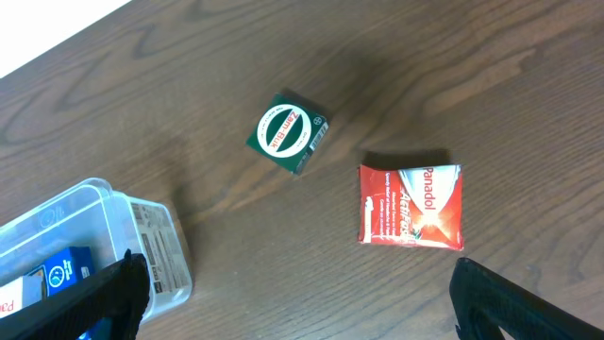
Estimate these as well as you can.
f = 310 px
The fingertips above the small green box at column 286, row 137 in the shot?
no
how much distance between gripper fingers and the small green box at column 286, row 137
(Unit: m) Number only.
0.220
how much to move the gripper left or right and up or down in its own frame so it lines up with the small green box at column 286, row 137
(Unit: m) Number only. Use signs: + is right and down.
(-0.014, 0.027)
